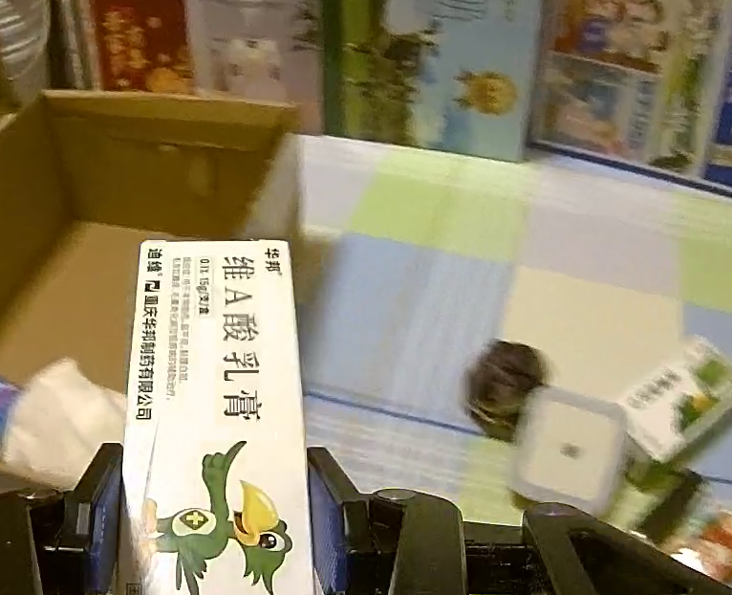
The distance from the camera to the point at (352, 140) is 71.3 cm.
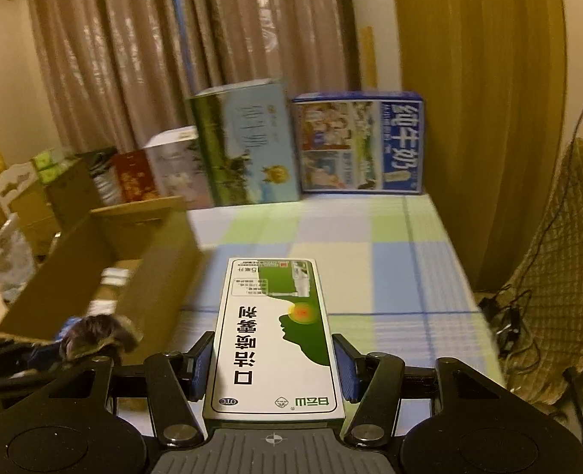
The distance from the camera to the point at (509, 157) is 71.0 cm.
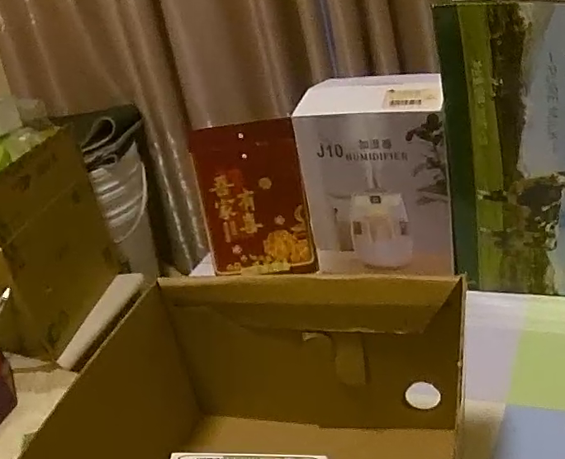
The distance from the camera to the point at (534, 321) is 51.4 cm.
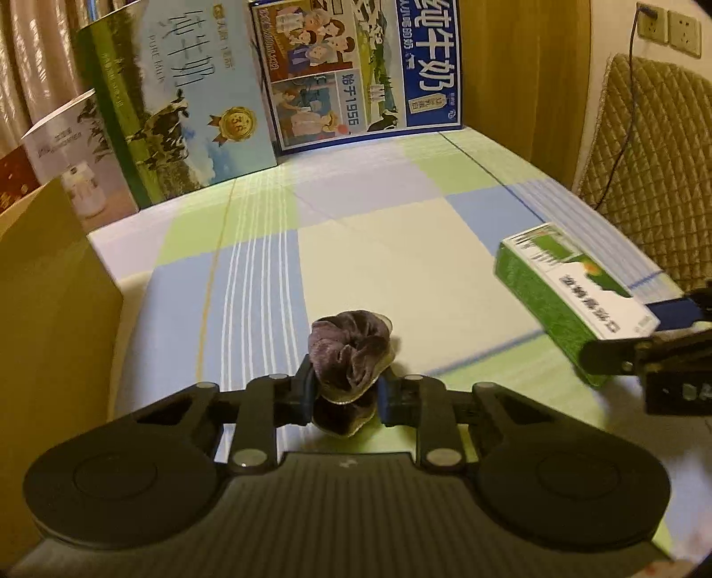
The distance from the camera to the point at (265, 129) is 37.4 cm.
